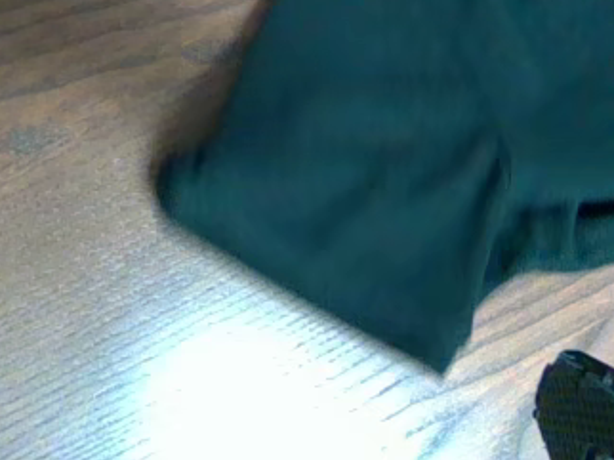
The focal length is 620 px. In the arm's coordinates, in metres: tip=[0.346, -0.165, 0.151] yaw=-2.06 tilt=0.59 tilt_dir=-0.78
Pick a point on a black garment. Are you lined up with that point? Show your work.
Black garment: pixel (544, 88)
Going straight down, the gripper lands at: (169, 290)
Error right in the image ≈ 0.172 m
Error up in the image ≈ 0.090 m
Image right, in the arm's axes = (cos(yaw), sin(yaw)) = (cos(-2.06), sin(-2.06)) = (-0.470, -0.883)
Image up, in the arm's axes = (-sin(yaw), cos(yaw)) = (0.883, -0.470)
Move = error right × image right + error up × image up = 0.172 × (-0.470, -0.883) + 0.090 × (0.883, -0.470) = (-0.001, -0.194) m
Goal = tip + move = (0.346, -0.165) + (-0.001, -0.194) = (0.345, -0.359) m
Length of the move = √((-0.001)² + (-0.194)²) = 0.194 m
Lined up (within 0.02 m)? 0.194 ≥ 0.02, so no
